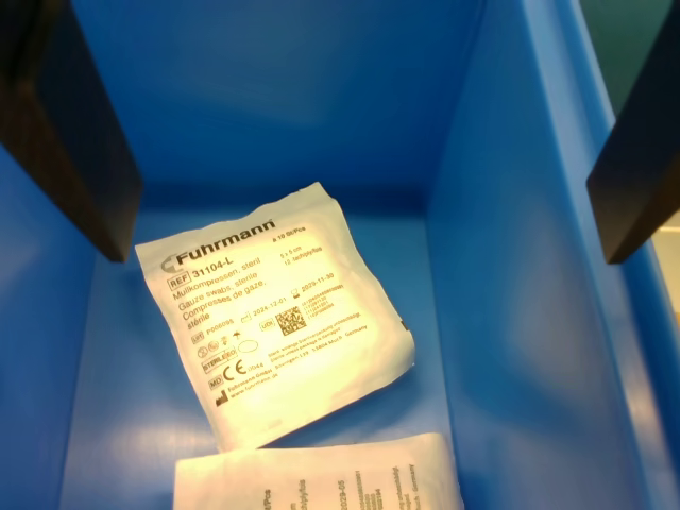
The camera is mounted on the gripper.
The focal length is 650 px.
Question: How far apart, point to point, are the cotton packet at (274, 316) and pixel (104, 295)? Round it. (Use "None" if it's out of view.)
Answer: 7 cm.

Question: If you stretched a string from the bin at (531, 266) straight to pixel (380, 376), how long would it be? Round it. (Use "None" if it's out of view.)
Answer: 8 cm.

